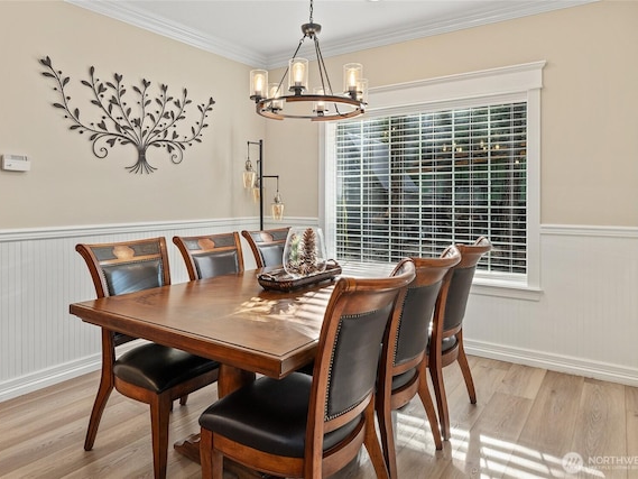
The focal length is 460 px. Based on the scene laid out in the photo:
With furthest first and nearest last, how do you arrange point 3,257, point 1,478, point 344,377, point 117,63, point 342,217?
point 342,217, point 117,63, point 3,257, point 1,478, point 344,377

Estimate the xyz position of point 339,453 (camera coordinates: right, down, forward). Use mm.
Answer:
(65, 701, 1503)

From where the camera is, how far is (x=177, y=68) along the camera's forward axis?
387 centimetres

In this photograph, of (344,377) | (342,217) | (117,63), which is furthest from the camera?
(342,217)

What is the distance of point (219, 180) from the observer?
14.2ft

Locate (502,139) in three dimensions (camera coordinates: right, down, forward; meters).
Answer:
(1.43, -0.78, 3.62)

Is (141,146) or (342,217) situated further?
(342,217)

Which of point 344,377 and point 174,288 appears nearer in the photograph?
point 344,377

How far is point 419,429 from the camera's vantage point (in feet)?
8.22

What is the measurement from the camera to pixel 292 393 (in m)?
1.70

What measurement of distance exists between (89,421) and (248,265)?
232cm

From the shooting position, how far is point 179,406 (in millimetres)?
2745

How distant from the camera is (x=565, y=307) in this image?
335 centimetres

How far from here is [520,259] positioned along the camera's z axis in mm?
3607

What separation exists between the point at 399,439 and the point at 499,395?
0.90 meters

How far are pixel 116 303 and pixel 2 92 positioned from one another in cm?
177

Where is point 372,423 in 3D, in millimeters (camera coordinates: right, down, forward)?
(199, 684, 1711)

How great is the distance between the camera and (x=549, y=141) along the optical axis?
11.0 ft

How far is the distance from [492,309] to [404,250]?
2.97 ft

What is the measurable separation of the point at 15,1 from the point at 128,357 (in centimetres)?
235

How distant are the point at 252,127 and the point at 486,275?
2661 mm

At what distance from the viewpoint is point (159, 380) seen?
6.39 ft

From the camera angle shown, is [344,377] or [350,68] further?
[350,68]
